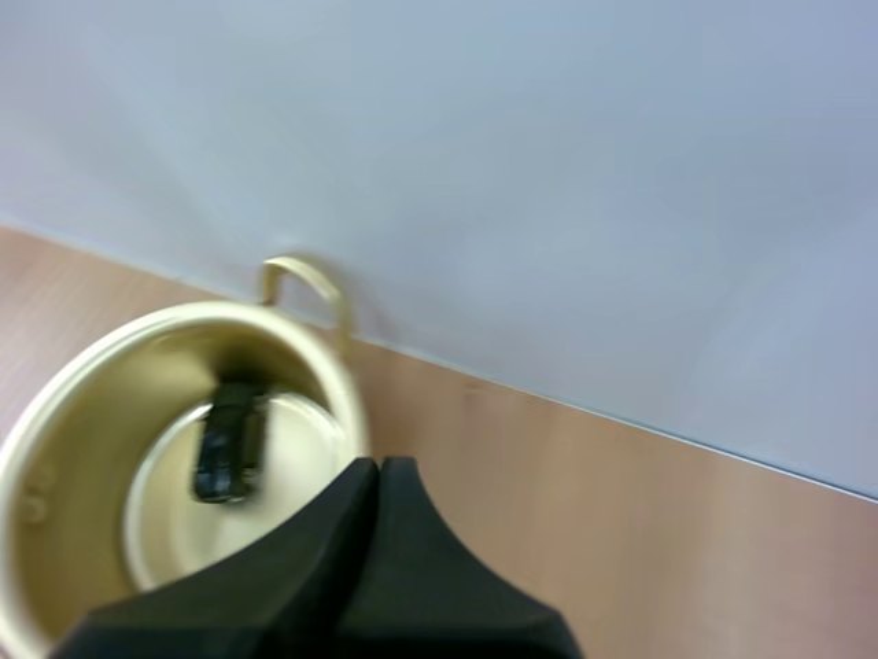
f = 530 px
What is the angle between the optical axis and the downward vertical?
28°

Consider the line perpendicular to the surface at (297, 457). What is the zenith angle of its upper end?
3°

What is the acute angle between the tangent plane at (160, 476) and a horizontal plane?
23°

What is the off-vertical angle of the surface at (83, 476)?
8°

